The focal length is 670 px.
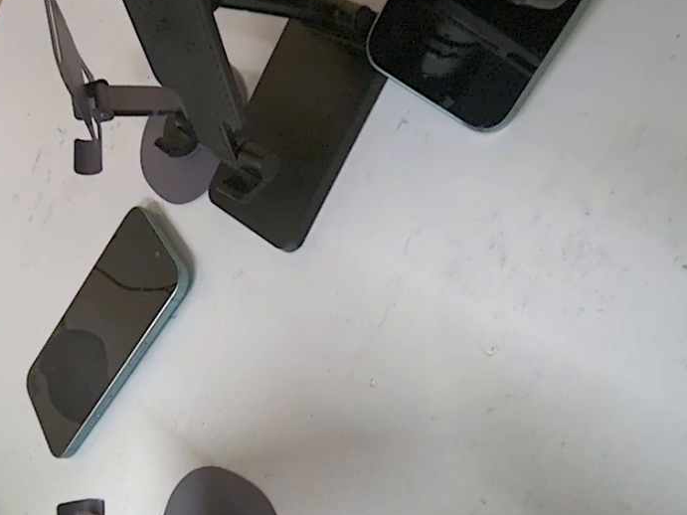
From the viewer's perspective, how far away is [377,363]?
0.297 meters

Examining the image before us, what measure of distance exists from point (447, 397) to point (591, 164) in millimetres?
98

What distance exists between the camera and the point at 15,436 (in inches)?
16.66

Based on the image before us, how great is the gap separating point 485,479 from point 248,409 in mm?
120

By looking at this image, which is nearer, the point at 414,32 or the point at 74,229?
the point at 414,32

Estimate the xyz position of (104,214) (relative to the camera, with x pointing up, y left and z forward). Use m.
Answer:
(0.026, 0.156, 0.422)

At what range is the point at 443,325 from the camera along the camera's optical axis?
0.939ft

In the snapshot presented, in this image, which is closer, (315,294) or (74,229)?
(315,294)

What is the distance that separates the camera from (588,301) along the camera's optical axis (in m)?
0.260

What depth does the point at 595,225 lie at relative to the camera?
266 millimetres

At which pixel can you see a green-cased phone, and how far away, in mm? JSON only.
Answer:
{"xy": [109, 331], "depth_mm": 383}

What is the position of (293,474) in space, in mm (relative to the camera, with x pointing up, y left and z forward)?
(-94, 24, 305)

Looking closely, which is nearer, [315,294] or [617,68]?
[617,68]

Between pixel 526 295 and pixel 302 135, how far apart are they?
0.133m

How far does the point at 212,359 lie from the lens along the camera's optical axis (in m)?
0.347

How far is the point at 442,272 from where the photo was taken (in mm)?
292

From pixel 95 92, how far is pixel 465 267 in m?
0.203

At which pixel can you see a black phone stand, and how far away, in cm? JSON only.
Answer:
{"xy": [288, 144], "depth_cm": 34.3}

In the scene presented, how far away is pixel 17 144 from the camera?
1.630ft
